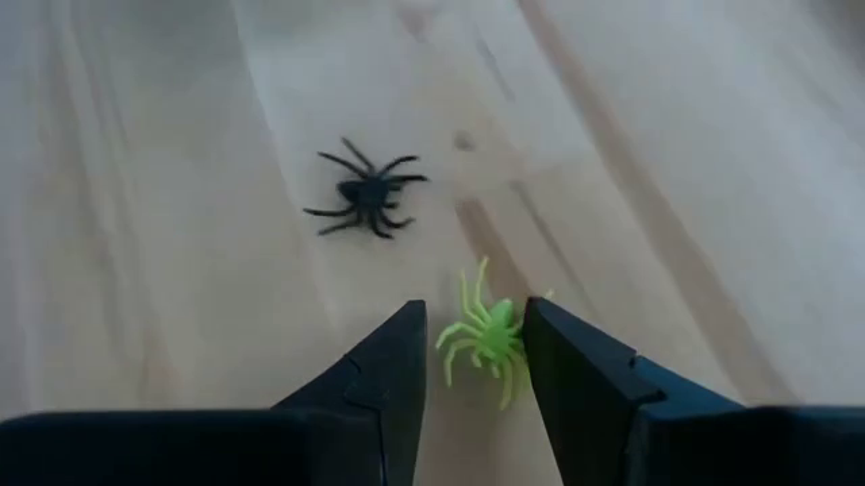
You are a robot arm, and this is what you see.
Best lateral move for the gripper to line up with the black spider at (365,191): left.
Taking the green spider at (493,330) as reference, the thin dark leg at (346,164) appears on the left side in the photo.
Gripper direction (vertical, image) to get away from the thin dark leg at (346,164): down.
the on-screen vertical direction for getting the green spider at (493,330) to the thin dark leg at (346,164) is up
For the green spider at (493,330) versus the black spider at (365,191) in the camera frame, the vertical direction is down.
